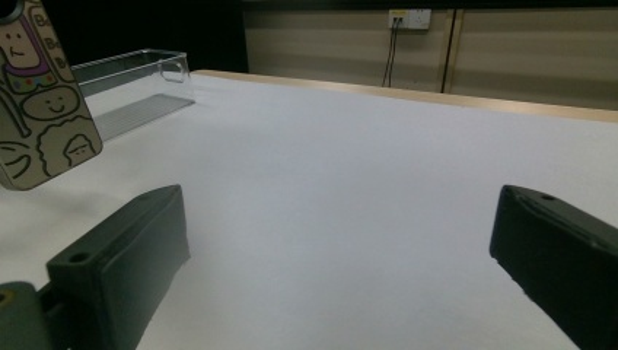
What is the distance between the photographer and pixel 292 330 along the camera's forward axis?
17.0 centimetres

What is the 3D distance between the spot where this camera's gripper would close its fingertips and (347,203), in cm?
14.9

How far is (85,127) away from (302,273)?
208 millimetres

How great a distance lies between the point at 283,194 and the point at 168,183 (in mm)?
117

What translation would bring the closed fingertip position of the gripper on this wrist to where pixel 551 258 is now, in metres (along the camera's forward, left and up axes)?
(-0.039, -0.048, -0.013)

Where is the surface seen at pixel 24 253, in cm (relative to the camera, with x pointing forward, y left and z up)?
(23.3, 21.0, -5.8)

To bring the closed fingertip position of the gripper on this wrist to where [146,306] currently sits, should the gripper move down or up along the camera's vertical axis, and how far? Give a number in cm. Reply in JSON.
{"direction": "down", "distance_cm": 2.3}

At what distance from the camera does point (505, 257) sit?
8.9 centimetres

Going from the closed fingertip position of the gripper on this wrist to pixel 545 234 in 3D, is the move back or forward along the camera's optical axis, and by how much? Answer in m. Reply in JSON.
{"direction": "back", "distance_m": 0.038}

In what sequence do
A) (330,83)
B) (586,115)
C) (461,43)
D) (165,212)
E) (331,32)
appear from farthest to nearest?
(331,32)
(461,43)
(330,83)
(586,115)
(165,212)

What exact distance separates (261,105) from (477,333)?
1.270 feet

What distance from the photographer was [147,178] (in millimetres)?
312

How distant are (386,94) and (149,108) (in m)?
0.361

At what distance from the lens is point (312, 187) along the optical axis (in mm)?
281

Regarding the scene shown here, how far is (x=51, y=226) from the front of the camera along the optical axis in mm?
257

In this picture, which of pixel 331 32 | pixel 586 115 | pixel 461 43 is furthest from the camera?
pixel 331 32

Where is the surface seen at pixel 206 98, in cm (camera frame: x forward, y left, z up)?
(50.4, 16.3, 12.1)

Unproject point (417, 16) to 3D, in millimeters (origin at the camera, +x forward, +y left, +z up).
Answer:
(1390, -481, 697)

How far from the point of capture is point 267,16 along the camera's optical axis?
1.656 meters

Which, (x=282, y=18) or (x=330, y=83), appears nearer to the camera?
(x=330, y=83)

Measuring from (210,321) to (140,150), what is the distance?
0.257 metres

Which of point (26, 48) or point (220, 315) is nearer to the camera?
point (220, 315)

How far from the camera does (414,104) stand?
1.423 feet

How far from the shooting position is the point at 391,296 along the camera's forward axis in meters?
0.183

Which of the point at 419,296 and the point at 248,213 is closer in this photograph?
the point at 419,296

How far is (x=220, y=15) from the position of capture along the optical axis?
1.349m

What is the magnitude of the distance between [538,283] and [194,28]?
1.405 metres
